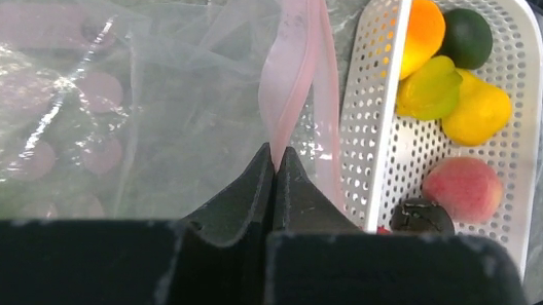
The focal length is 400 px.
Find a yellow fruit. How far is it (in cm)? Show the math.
Location: (481, 113)
Opposite edges: (468, 145), (486, 83)
Size in the image = √((486 − 468)² + (145 − 83)²) = 65 px
Physical size ≈ 7.0 cm
Depth = focal length × physical size ÷ size in the image = 400 × 7.0 ÷ 65 = 43.1 cm
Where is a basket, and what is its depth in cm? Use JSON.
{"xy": [382, 154], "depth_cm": 30.4}
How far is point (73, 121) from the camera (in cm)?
26.7
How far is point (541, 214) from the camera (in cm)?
62.0
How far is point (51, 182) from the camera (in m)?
0.26
